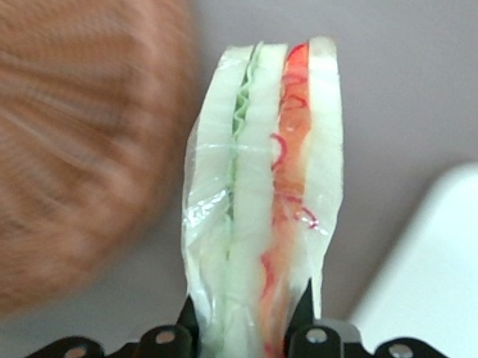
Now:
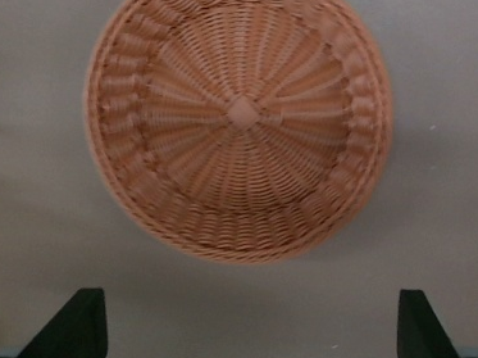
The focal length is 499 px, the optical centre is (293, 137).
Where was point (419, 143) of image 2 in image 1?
hidden
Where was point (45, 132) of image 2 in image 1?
out of view
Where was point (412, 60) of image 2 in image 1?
hidden
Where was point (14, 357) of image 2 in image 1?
on the gripper
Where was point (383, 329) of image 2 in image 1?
out of view
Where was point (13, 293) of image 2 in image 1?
out of view
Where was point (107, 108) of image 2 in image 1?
out of view
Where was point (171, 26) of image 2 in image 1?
out of view
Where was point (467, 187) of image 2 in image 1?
hidden
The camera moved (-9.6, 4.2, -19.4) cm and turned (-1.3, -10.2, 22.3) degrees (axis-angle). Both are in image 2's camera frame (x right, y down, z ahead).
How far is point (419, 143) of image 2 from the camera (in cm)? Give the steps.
Match in image 1: hidden, so can't triangulate
Estimated depth ≈ 52.0 cm
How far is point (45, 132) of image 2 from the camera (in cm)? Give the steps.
Match in image 1: out of view, so can't triangulate
Estimated depth ≈ 54.5 cm
